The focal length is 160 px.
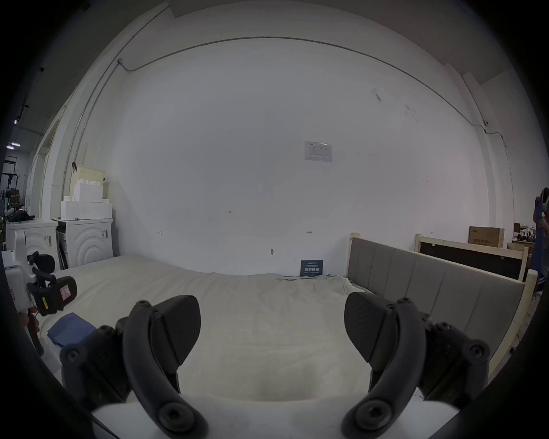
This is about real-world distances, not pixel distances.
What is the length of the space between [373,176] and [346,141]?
38.2cm

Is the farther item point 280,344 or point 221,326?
point 221,326

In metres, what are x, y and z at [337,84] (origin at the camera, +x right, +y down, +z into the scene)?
(0.630, -1.352, 1.171)

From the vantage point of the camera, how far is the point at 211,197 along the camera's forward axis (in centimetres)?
118.6

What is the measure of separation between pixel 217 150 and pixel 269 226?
0.737 m

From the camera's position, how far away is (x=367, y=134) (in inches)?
47.08

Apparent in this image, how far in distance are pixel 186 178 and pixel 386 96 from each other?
7.352ft

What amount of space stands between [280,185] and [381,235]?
0.975m

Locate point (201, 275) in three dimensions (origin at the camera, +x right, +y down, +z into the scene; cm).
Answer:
(-52.2, 39.2, 104.0)

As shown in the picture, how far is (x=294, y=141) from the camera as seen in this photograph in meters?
1.187

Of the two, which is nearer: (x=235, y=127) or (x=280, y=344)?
(x=280, y=344)

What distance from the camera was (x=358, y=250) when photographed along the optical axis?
98.3 centimetres

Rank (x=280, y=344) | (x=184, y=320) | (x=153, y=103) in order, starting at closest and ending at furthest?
(x=184, y=320), (x=280, y=344), (x=153, y=103)

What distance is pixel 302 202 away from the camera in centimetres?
120.1

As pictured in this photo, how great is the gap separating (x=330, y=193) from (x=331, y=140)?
45.3 cm

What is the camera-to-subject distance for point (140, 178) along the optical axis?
1167 millimetres

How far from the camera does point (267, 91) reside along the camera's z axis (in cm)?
116.3

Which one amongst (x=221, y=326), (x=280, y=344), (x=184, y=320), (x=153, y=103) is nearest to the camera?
(x=184, y=320)

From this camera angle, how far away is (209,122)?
3.825ft

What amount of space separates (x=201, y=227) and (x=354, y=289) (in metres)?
1.155

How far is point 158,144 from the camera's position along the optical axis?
1.161 metres

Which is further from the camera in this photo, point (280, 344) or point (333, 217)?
point (333, 217)

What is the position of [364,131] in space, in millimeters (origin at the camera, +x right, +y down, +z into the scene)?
(817, -806, 1195)
